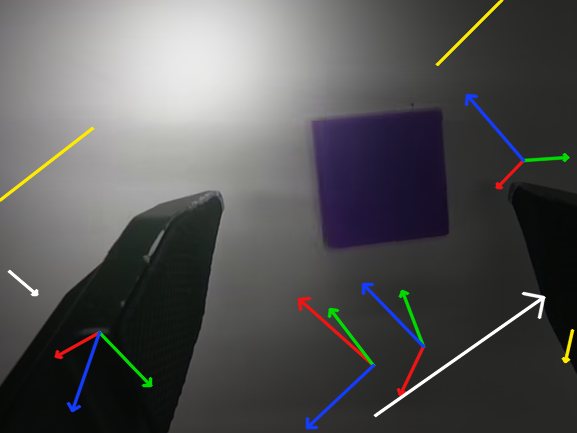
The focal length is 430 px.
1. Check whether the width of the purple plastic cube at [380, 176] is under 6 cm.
yes
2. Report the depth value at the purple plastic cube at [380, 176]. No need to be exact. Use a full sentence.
The camera sees the purple plastic cube at [380, 176] at a depth of 11 cm.
